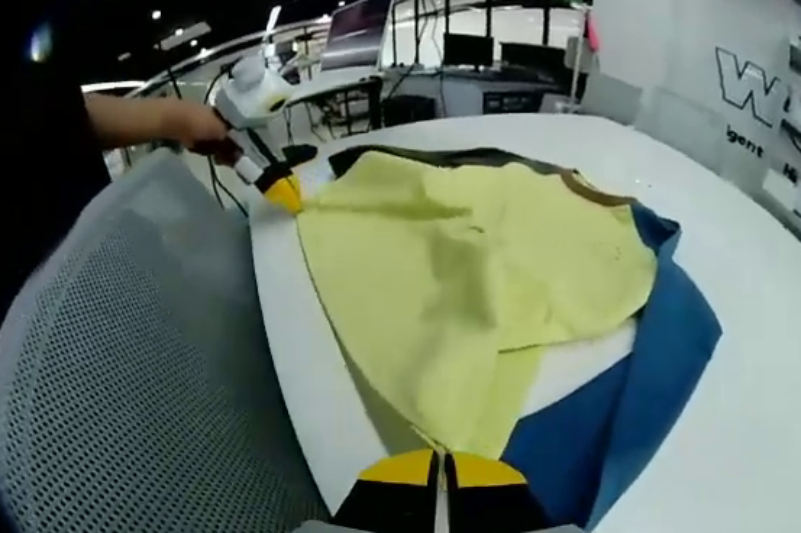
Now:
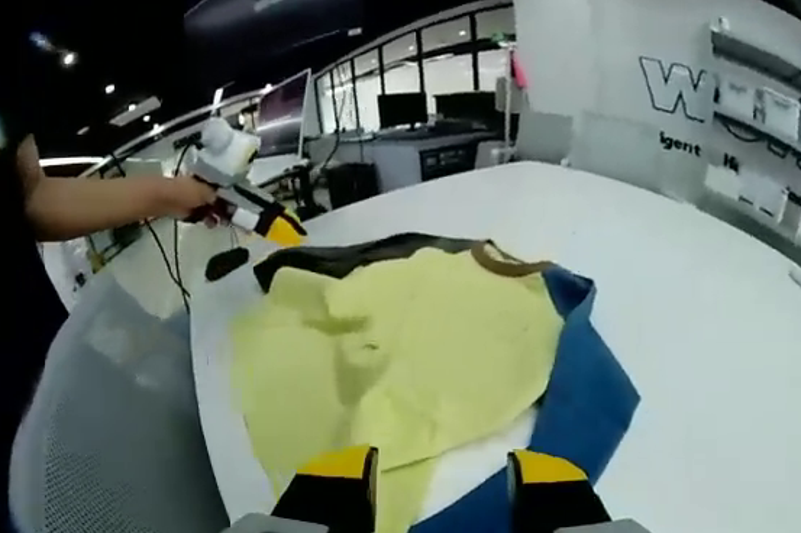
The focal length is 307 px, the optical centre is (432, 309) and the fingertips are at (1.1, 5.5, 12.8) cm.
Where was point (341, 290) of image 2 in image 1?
[438, 178]
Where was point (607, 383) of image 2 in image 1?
[696, 313]
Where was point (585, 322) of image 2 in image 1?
[670, 258]
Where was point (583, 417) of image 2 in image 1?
[675, 338]
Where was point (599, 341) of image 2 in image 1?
[686, 276]
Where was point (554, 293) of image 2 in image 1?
[640, 227]
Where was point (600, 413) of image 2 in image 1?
[690, 338]
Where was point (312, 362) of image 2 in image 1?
[401, 242]
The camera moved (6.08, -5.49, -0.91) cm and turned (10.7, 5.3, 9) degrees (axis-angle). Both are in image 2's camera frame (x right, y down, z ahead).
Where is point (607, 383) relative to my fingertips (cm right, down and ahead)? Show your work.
Same point in image 1: (696, 313)
Lens distortion: too large to triangulate
Depth by eye ≈ 21.8 cm
Right of the camera ≈ 14.4 cm
Down from the camera ≈ 6.0 cm
Offset = (right, down, depth) − fingertips = (14.4, 6.0, 21.8) − (1.1, 5.5, 12.8) = (13.3, 0.5, 9.0) cm
If I closed now, would that point be between the fingertips? no
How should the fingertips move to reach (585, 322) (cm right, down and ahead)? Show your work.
Same point in image 1: (670, 258)
Lens distortion: too large to triangulate
Depth by eye ≈ 28.2 cm
Right of the camera ≈ 15.4 cm
Down from the camera ≈ 1.3 cm
Offset = (right, down, depth) − fingertips = (15.4, 1.3, 28.2) − (1.1, 5.5, 12.8) = (14.3, -4.2, 15.4) cm
If I closed now, would that point be between the fingertips? no
